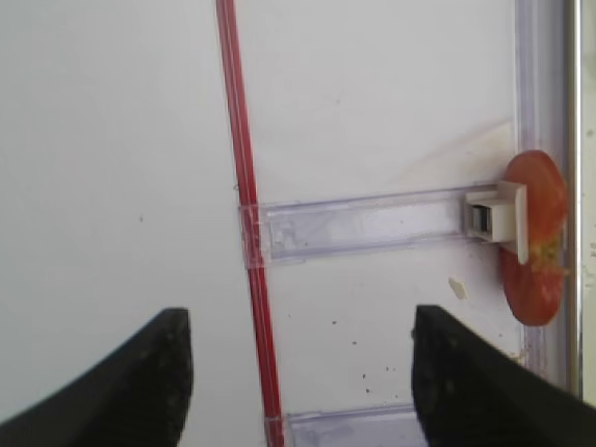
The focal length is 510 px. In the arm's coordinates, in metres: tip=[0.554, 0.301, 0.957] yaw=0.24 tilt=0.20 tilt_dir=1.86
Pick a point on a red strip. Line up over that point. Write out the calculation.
Red strip: pixel (271, 441)
Going straight down, the gripper lands at: (301, 215)
Offset right in the image ≈ -0.020 m
Offset up in the image ≈ -0.150 m
Image right, in the arm's axes = (cos(yaw), sin(yaw)) = (cos(0.24), sin(0.24)) = (0.971, 0.238)
Image up, in the arm's axes = (-sin(yaw), cos(yaw)) = (-0.238, 0.971)
Move = offset right · image right + offset up · image up = -0.020 · (0.971, 0.238) + (-0.150) · (-0.238, 0.971) = (0.016, -0.150) m
New position = tip + move = (0.554, 0.301) + (0.016, -0.150) = (0.570, 0.151) m
Length of the move = √(0.016² + (-0.150)²) = 0.151 m
Lined up already (within 0.02 m)? 0.151 ≥ 0.02, so no
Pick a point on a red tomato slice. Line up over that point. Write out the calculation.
Red tomato slice: pixel (535, 283)
Going straight down, the gripper lands at: (301, 215)
Offset right in the image ≈ 0.119 m
Offset up in the image ≈ -0.027 m
Image right, in the arm's axes = (cos(yaw), sin(yaw)) = (cos(0.24), sin(0.24)) = (0.971, 0.238)
Image up, in the arm's axes = (-sin(yaw), cos(yaw)) = (-0.238, 0.971)
Move = offset right · image right + offset up · image up = 0.119 · (0.971, 0.238) + (-0.027) · (-0.238, 0.971) = (0.122, 0.002) m
New position = tip + move = (0.554, 0.301) + (0.122, 0.002) = (0.676, 0.303) m
Length of the move = √(0.122² + 0.002²) = 0.122 m
Lined up already (within 0.02 m)? 0.122 ≥ 0.02, so no
